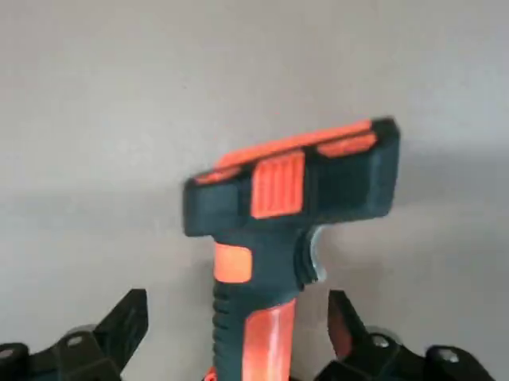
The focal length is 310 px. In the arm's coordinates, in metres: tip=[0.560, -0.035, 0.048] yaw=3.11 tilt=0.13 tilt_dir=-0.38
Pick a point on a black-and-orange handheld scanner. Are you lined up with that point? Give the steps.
Black-and-orange handheld scanner: at (262, 202)
Where the gripper would land: (239, 294)
Offset right in the picture: about 0.014 m
Offset up in the picture: about 0.049 m
Picture right, in the arm's axes = (cos(yaw), sin(yaw)) = (cos(3.11), sin(3.11)) = (-1.000, 0.032)
Picture up, in the arm's axes = (-sin(yaw), cos(yaw)) = (-0.032, -1.000)
Move = offset right * picture right + offset up * picture up = 0.014 * (-1.000, 0.032) + 0.049 * (-0.032, -1.000) = (-0.016, -0.049) m
Target = tip + move = (0.560, -0.035) + (-0.016, -0.049) = (0.544, -0.084) m
Length of the move = sqrt((-0.016)^2 + (-0.049)^2) = 0.052 m
Lined up (within 0.02 m)? 0.052 >= 0.02, so no
